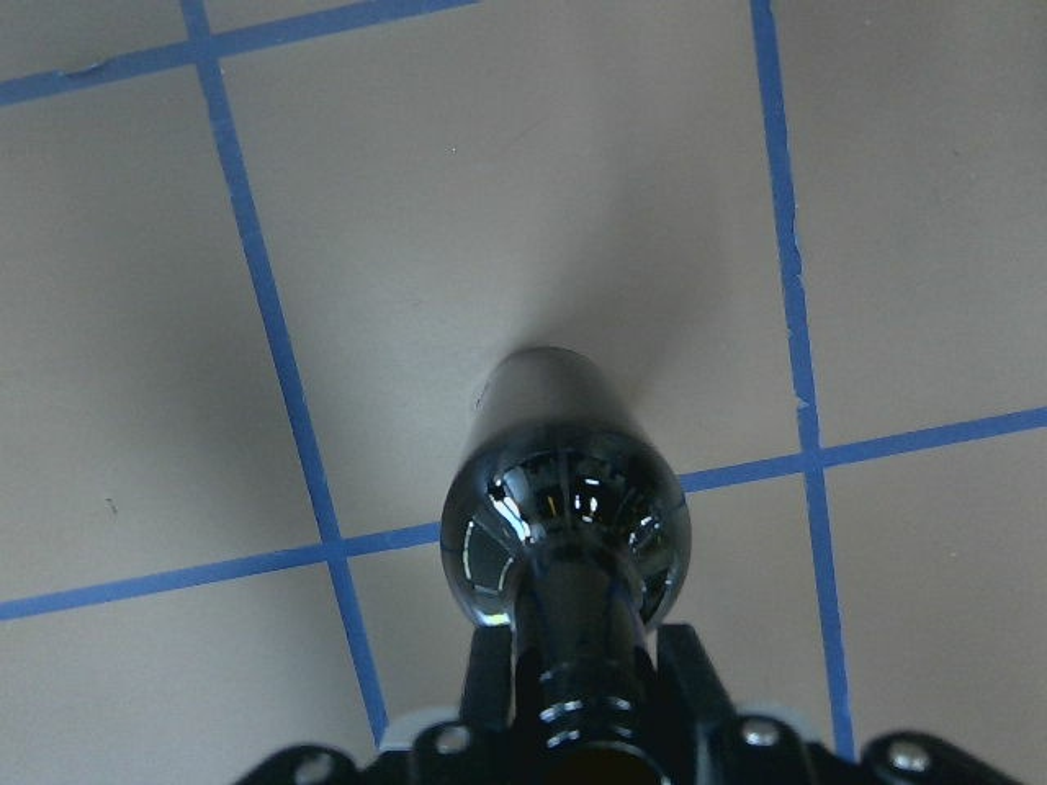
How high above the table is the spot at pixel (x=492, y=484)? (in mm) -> 156
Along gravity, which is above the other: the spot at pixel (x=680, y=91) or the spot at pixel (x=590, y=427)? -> spot at pixel (x=590, y=427)
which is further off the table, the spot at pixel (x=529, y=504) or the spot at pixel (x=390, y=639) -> spot at pixel (x=529, y=504)
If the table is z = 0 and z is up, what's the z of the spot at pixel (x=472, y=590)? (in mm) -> 164
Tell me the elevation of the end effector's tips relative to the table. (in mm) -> 211
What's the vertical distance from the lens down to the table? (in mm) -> 354
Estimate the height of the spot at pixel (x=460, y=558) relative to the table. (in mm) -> 159
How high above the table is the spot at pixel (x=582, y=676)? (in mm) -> 235
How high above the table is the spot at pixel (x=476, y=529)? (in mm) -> 161
